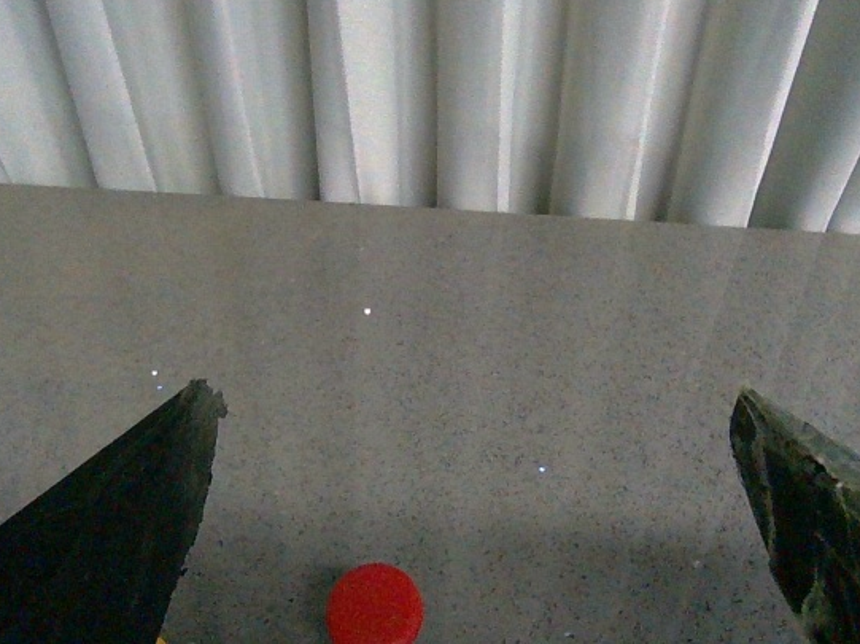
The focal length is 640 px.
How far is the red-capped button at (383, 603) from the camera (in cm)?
24.9
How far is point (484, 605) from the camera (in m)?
0.317
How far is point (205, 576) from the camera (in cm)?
33.0
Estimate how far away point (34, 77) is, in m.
0.680
